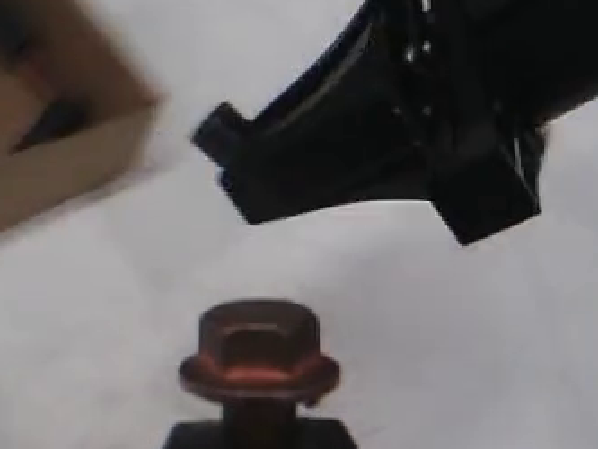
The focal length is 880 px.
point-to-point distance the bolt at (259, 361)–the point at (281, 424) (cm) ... 0.8
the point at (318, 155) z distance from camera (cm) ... 26.3
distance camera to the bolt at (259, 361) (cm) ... 10.3
